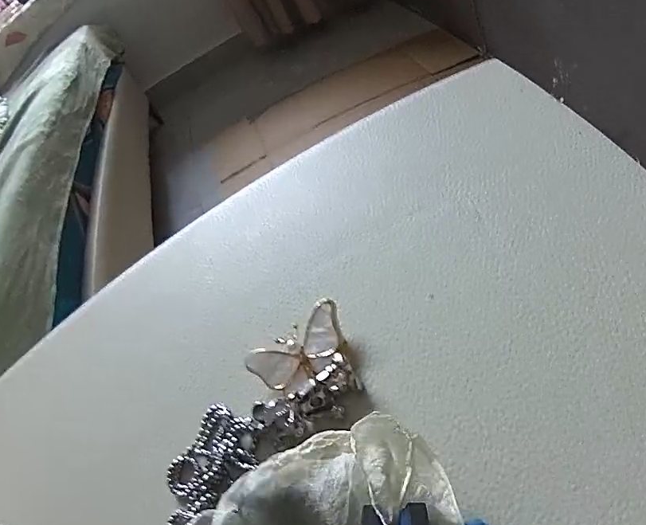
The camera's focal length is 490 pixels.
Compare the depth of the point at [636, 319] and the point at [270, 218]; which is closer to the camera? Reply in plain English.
Checking the point at [636, 319] against the point at [270, 218], the one with less depth is the point at [636, 319].
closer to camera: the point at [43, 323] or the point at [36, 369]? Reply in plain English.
Depth-wise, of the point at [43, 323] and the point at [36, 369], the nearer is the point at [36, 369].
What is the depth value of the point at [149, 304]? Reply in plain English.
The camera is separated from the point at [149, 304] by 248mm.
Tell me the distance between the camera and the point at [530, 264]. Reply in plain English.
In camera coordinates, the point at [530, 264] has a depth of 166mm.
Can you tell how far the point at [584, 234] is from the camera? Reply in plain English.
From the look of it, the point at [584, 234] is 163mm from the camera.
